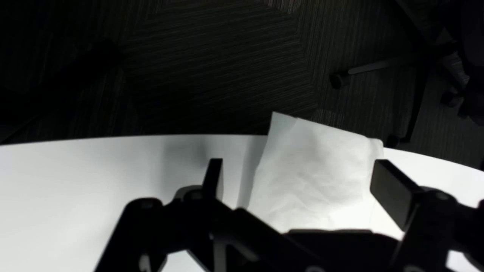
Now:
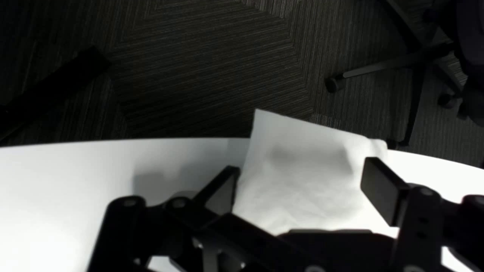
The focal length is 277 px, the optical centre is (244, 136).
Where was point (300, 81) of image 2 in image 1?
[305, 77]
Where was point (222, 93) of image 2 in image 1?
[230, 87]
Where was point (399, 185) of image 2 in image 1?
on the gripper
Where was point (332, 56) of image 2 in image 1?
[338, 53]
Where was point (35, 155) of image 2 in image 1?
[103, 145]
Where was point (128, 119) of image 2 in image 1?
[139, 110]
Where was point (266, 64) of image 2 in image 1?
[273, 60]
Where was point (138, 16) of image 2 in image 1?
[151, 10]
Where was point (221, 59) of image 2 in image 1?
[230, 54]
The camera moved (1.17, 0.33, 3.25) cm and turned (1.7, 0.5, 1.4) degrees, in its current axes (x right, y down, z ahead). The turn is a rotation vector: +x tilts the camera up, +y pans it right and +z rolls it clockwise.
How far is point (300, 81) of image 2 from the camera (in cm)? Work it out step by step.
Same point in image 1: (305, 77)
Lens distortion: small
Without the rotation = (305, 77) rotated by (-1.7, -0.5, -1.4) degrees = (301, 84)
Parallax in y = 84 − 81 = 3 px, too small to triangulate
Depth by eye ≈ 102.2 cm
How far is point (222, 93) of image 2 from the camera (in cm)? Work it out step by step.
Same point in image 1: (230, 87)
Lens distortion: small
Without the rotation = (230, 87) rotated by (-1.7, -0.5, -1.4) degrees = (227, 96)
Parallax in x = 227 − 222 = 5 px, too small to triangulate
Depth by eye ≈ 92.5 cm
